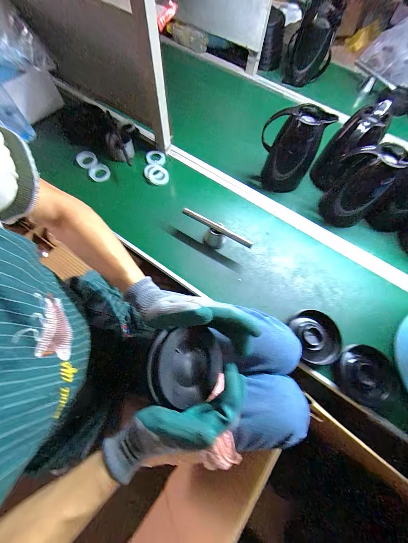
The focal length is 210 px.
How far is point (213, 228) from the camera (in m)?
0.538
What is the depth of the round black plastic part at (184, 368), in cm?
30.7
